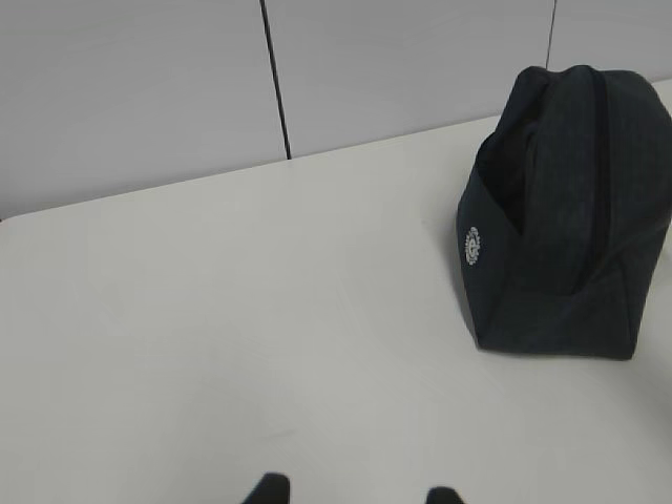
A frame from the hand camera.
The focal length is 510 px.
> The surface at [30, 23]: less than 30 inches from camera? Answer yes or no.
yes
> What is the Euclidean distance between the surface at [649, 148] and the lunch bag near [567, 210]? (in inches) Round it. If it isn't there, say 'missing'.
3 inches
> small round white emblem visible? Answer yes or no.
yes
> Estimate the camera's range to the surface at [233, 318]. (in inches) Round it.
19 inches
